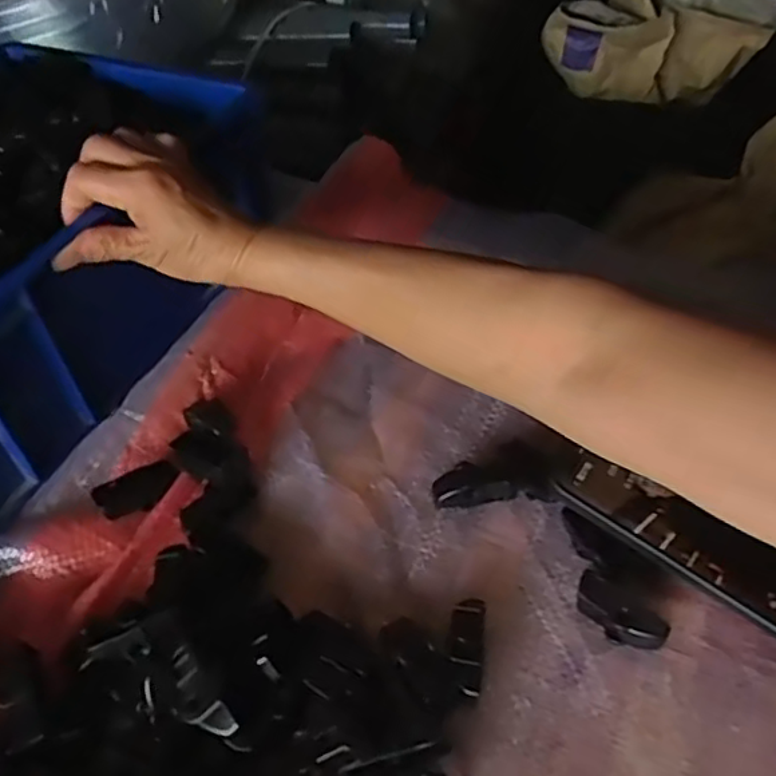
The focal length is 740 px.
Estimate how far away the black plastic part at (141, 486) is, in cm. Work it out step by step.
Edges: (98, 508), (179, 470)
Actual span ≈ 5.2 cm
Apparent span = √((179 − 98)² + (508 − 470)²) = 89 px
Depth = focal length × actual span ÷ apparent span = 740 × 5.2 ÷ 89 = 43.2 cm
